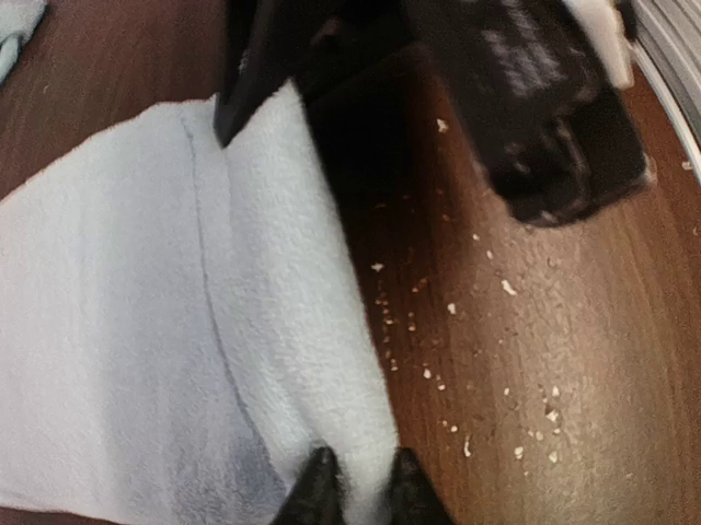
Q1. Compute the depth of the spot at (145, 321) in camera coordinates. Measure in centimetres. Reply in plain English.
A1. Looking through the camera, the spot at (145, 321) is about 12.2 centimetres away.

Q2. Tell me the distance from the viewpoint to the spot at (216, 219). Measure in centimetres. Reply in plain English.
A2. The estimated depth of the spot at (216, 219) from the camera is 12.2 centimetres.

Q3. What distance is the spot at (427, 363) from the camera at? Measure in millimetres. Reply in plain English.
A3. The spot at (427, 363) is at a depth of 118 millimetres.

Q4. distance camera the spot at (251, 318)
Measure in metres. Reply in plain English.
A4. Along the camera's viewing axis, the spot at (251, 318) is 0.108 metres out.

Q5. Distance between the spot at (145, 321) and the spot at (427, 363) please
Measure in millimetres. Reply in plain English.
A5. distance from the spot at (145, 321) to the spot at (427, 363) is roughly 104 millimetres

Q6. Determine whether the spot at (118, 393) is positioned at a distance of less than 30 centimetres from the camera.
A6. Yes.

